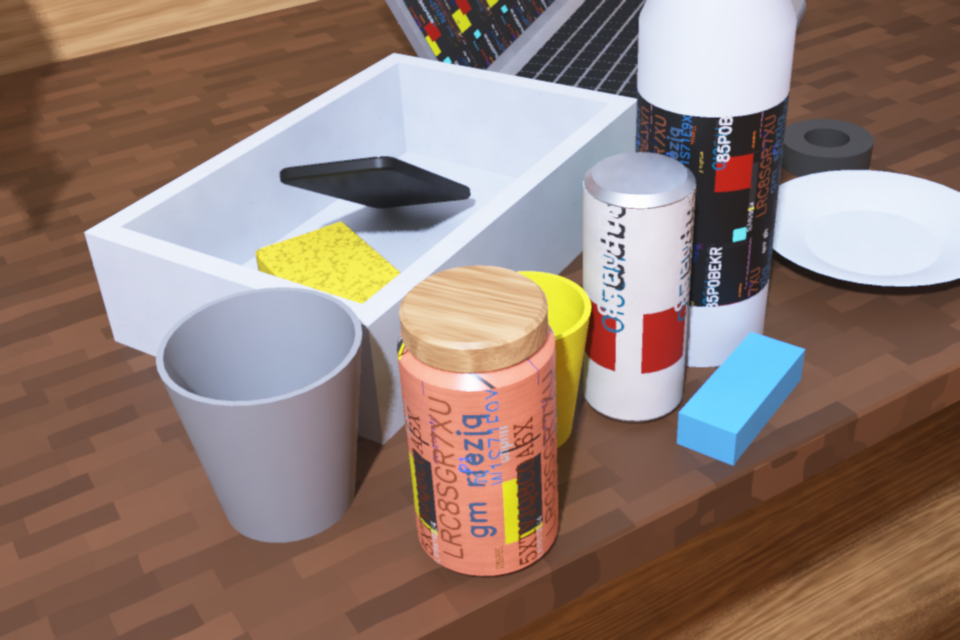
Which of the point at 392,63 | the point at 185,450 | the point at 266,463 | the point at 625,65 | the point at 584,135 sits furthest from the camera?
the point at 625,65

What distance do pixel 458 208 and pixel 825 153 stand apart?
26.1cm

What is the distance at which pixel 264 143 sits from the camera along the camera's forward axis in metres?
0.731

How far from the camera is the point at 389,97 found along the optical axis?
0.835 meters

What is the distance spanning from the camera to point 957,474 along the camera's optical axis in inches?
60.44

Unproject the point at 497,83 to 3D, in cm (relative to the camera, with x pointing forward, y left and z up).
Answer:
(79.4, -1.2, 16.5)

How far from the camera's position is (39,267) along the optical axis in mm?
761

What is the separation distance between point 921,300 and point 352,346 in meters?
0.363

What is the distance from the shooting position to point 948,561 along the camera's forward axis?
1408mm

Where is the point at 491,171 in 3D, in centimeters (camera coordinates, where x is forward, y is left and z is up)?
(83.7, -0.8, 10.9)

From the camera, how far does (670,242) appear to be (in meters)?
0.534

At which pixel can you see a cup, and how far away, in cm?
(281,440), 49.0 cm

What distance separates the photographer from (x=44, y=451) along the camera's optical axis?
1.972 ft

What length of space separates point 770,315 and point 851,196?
0.147 meters

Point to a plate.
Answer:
[870,227]

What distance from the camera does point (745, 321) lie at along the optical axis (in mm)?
623

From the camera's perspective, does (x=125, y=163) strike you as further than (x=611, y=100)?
Yes

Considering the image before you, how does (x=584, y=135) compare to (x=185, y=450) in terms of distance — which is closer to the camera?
(x=185, y=450)

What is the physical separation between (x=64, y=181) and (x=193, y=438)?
0.438 meters
